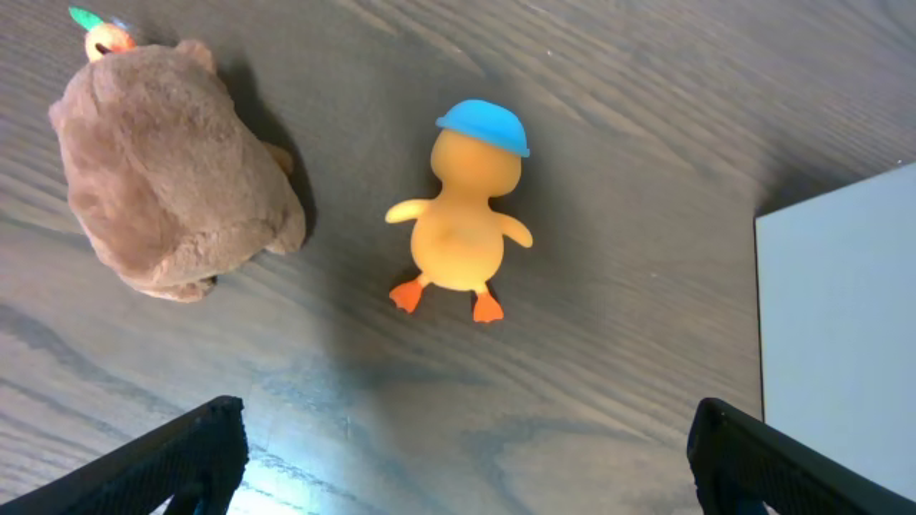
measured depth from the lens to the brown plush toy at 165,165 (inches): 7
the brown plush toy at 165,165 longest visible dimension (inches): 5
